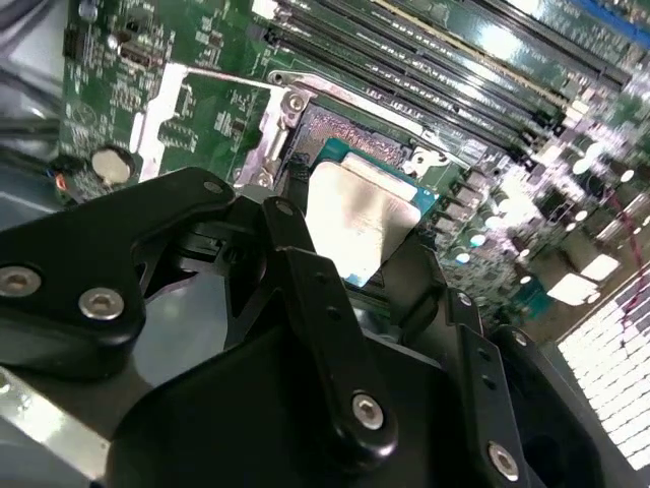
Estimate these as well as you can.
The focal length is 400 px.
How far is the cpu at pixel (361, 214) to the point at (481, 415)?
8.5 cm
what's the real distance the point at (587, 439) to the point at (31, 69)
27.4 cm
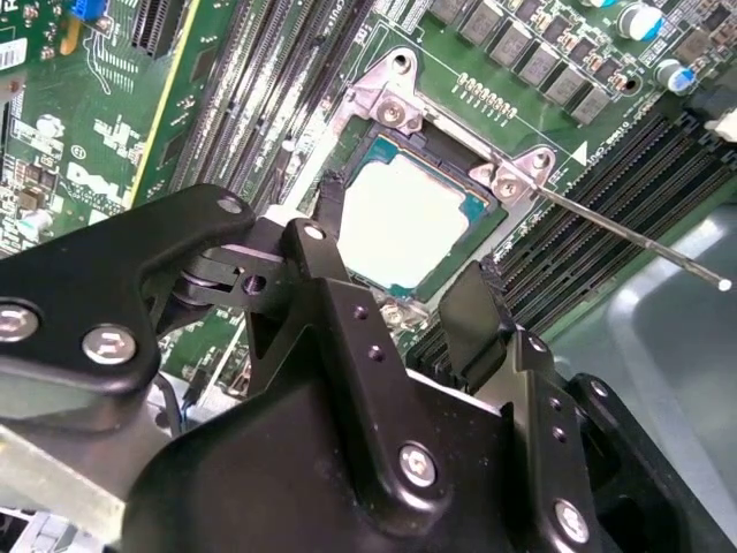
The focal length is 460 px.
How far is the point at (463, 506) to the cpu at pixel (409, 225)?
10.7 cm
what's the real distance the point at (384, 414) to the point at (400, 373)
1.1 cm
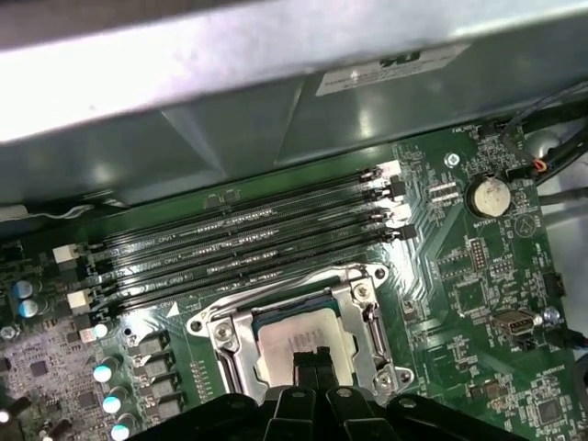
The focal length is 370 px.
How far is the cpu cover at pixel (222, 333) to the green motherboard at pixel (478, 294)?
13.3 cm
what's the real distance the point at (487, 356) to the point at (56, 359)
21.6 cm
